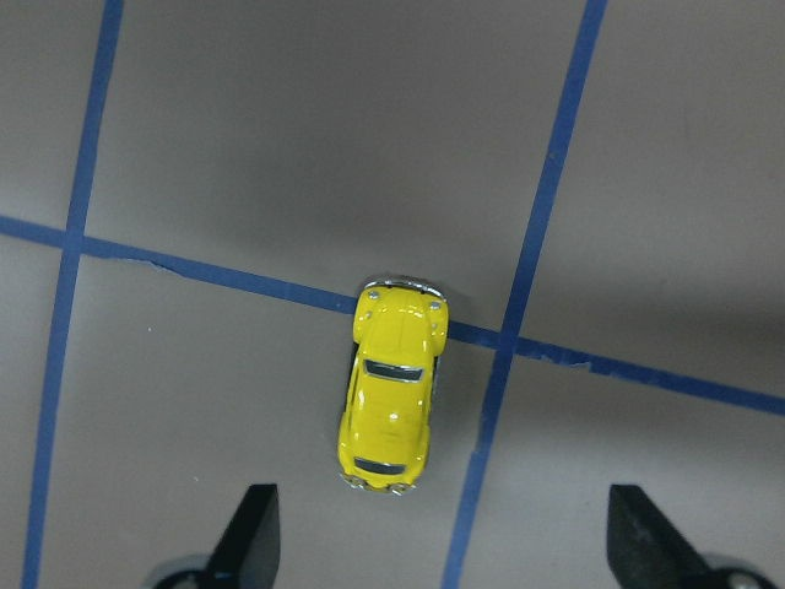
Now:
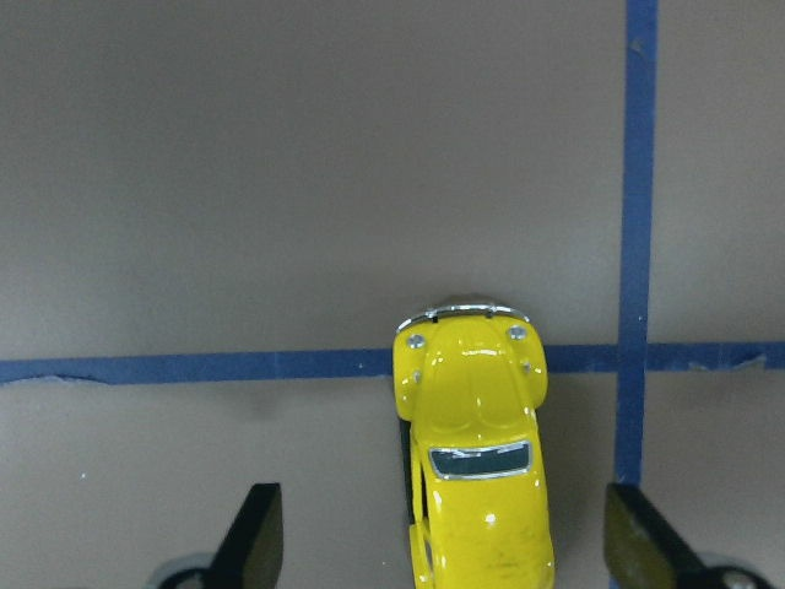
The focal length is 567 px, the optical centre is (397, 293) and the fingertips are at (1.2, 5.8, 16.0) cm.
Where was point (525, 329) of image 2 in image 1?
[440, 304]
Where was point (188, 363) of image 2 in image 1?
[234, 276]
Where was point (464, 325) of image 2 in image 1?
[405, 293]
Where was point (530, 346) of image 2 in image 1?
[440, 315]
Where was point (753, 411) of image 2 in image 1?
[578, 396]
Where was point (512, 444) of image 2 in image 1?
[413, 367]
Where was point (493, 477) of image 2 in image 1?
[397, 380]
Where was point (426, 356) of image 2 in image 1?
[376, 305]
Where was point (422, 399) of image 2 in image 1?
[368, 330]
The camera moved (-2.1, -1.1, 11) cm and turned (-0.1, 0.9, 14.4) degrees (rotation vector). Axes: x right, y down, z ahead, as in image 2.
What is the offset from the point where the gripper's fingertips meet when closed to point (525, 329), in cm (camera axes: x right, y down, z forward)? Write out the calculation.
Same point in image 1: (440, 304)
Lens distortion: small
With the camera's turn undone = (440, 304) rotated by (0.1, -0.9, -14.4) degrees = (432, 293)
Shift in x = 432 - 525 = -93 px
Pixels from centre = 432 - 397 = 35 px
Depth = (focal length × move right - pixels from centre × move ahead) / shift = (567 × (-2.1) - 35 × 11) / (-93) = (-1190.7 - 385) / (-93) = -1575.7 / (-93) = 16.9 cm
Right of the camera = (x - centre x) × depth / focal length = (525 - 397) × 16.9 / 567 = 3.8 cm
Down from the camera = (y - centre y) × depth / focal length = (329 - 293) × 16.9 / 567 = 1.1 cm
Offset = (right, down, depth) - fingertips = (3.8, 1.1, 16.9) - (1.2, 5.8, 16.0) = (2.6, -4.7, 0.9) cm
Would closing now pinch that exact spot? no
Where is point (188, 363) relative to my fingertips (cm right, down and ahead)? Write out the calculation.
Same point in image 1: (234, 276)
Lens distortion: small
With the camera's turn undone = (234, 276) rotated by (0.1, -0.9, -14.4) degrees = (225, 317)
Shift in y = 317 - 363 = -46 px
Pixels from centre = 317 - 293 = 24 px
Depth = (focal length × move down - pixels from centre × move ahead) / shift = (567 × (-1.1) - 24 × 11) / (-46) = (-623.7 - 264) / (-46) = -887.7 / (-46) = 19.3 cm
Right of the camera = (x - centre x) × depth / focal length = (188 - 397) × 19.3 / 567 = -7.1 cm
Down from the camera = (y - centre y) × depth / focal length = (363 - 293) × 19.3 / 567 = 2.4 cm
Offset = (right, down, depth) - fingertips = (-7.1, 2.4, 19.3) - (1.2, 5.8, 16.0) = (-8.3, -3.4, 3.3) cm
Would closing now pinch that exact spot? no
